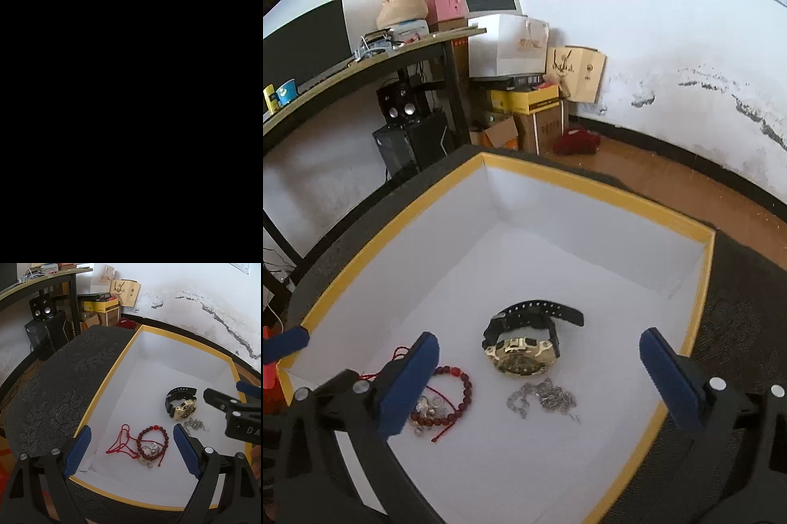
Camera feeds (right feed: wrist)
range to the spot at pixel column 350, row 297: 18 centimeters.
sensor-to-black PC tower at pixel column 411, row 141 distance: 80 centimeters.
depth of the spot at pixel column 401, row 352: 23 centimeters.
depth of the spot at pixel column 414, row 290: 25 centimeters.
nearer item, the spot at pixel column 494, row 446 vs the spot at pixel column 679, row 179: The spot at pixel column 494, row 446.
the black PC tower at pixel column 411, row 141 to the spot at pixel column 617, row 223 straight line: 91 centimeters.
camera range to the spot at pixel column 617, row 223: 20 centimeters.
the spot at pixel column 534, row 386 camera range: 20 centimeters.
